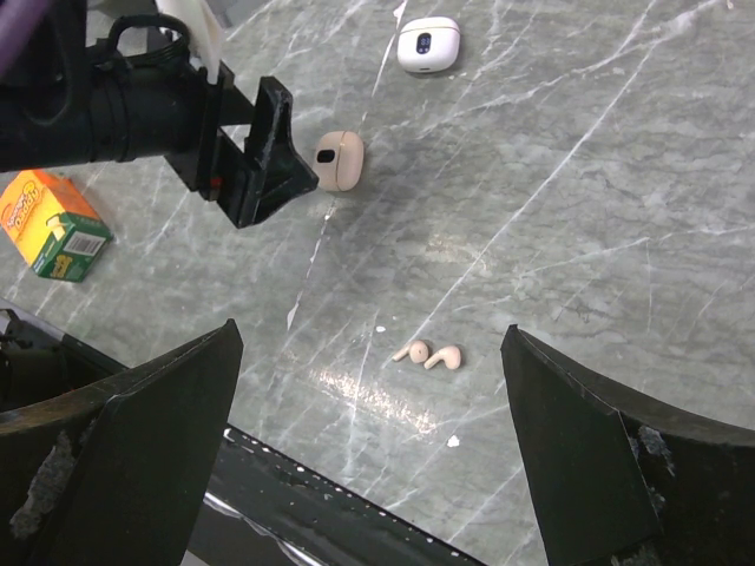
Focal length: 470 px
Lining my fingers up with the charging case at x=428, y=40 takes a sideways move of 3.9 centimetres to the right.
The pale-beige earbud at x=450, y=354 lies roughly 22.0 centimetres from the fingertips.
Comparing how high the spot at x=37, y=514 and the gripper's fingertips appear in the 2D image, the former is lower.
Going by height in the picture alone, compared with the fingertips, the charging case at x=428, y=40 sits higher.
